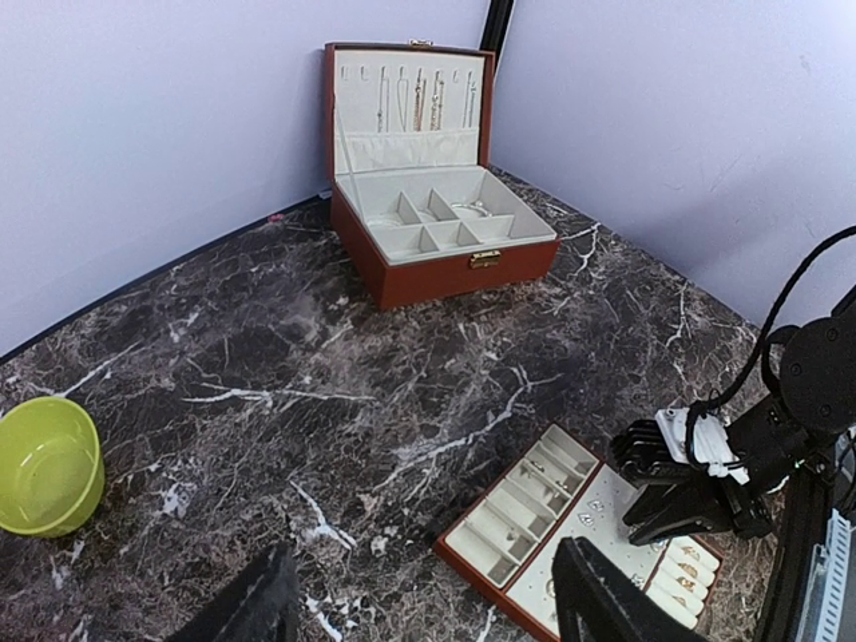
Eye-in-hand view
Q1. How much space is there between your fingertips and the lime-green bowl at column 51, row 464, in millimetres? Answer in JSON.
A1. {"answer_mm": 353}

